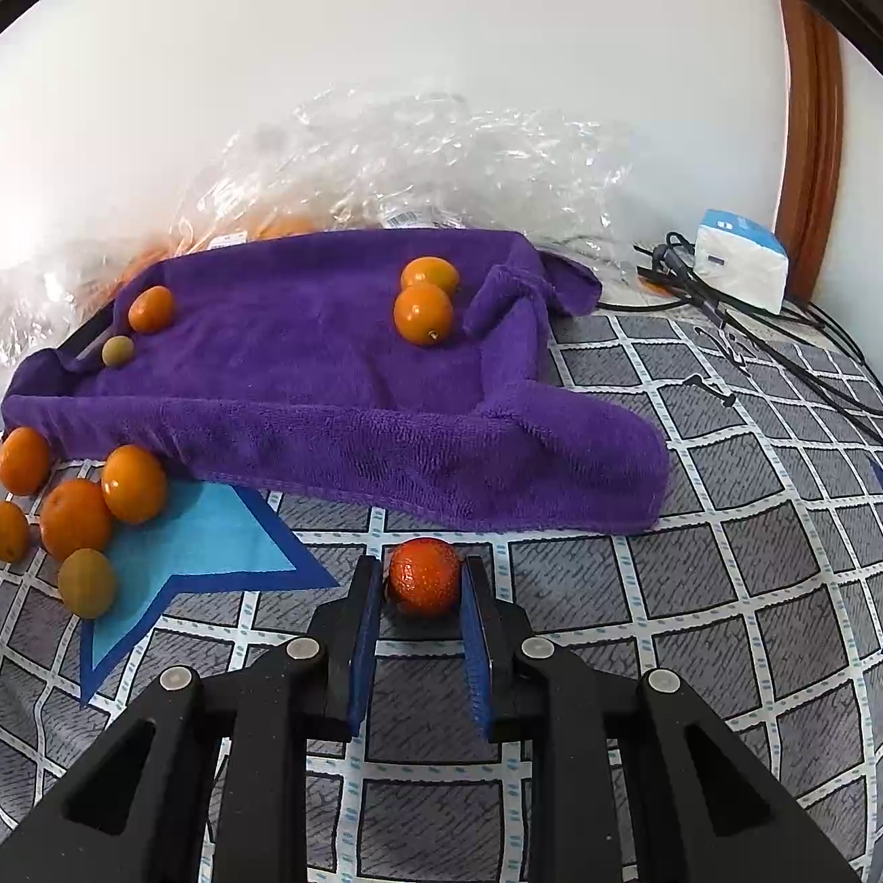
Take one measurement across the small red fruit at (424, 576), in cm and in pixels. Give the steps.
Actual size ≈ 2.2 cm
Edge pixels: (422, 616), (426, 538)
Apparent size = sqrt((426 - 422)^2 + (616 - 538)^2) = 78 px
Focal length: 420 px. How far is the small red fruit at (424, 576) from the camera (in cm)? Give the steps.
Distance from the camera = focal length * actual size / apparent size = 420 * 2.2 / 78 = 11.8 cm
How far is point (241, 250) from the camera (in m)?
0.292
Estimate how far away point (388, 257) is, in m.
0.273
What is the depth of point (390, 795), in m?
0.085
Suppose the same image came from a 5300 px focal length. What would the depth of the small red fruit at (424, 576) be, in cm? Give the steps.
Distance from the camera = focal length * actual size / apparent size = 5300 * 2.2 / 78 = 149.5 cm
